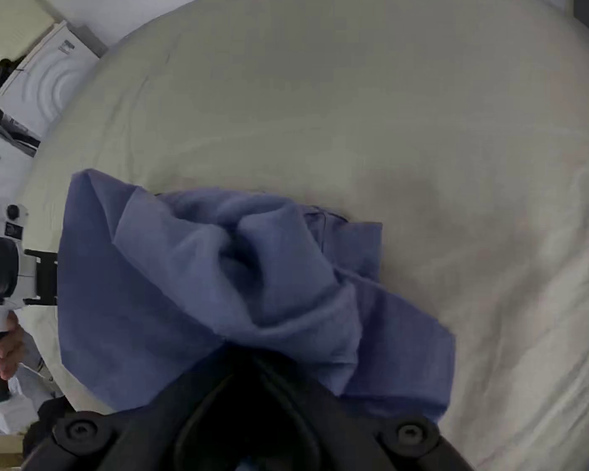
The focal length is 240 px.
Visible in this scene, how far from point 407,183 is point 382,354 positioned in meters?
0.089

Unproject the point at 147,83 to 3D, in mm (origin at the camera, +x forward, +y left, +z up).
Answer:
(267, 215, 237)

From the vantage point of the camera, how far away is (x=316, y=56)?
7.10 inches

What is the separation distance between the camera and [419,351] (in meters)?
0.094

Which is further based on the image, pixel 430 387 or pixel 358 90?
pixel 358 90

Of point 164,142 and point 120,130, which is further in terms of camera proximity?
point 120,130

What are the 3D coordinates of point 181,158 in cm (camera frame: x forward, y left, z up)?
(17.9, 9.4, 6.6)

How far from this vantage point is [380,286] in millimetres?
108

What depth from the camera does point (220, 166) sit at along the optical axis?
163 mm

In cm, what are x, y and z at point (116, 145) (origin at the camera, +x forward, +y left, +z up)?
(22.7, 21.9, 11.6)

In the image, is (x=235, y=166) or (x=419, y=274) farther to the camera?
(x=235, y=166)

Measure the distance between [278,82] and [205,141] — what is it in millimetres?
82

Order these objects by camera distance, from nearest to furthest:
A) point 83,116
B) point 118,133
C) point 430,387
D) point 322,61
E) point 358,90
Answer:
point 430,387
point 358,90
point 322,61
point 118,133
point 83,116

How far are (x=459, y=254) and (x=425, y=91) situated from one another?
0.389 ft

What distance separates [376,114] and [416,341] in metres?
0.136

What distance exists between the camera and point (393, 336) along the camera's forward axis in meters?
0.099

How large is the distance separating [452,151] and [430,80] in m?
0.071

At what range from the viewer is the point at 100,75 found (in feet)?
1.611

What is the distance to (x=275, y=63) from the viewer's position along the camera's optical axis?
7.54 inches

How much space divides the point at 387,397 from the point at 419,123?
156 millimetres

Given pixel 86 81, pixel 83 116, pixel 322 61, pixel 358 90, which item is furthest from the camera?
pixel 86 81

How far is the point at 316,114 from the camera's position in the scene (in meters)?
0.156

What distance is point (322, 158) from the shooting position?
0.143m
